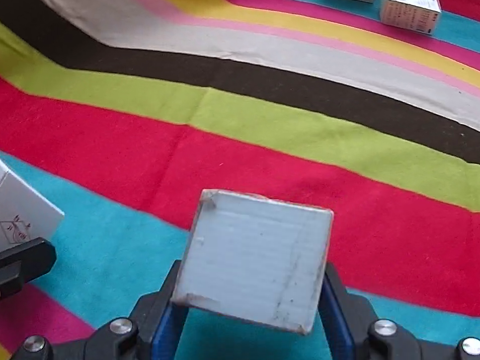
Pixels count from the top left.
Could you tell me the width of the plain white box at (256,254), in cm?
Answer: My estimate is 4.5 centimeters.
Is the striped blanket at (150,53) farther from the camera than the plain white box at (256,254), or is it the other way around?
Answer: It would be the striped blanket.
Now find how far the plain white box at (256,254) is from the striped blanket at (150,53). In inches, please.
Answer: Estimated: 8.0 inches.
